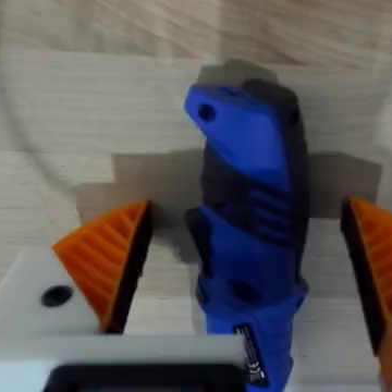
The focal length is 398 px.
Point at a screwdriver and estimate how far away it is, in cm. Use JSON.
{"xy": [244, 163], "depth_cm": 15.1}
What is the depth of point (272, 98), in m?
0.162
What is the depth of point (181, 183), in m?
0.194
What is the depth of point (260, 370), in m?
0.214
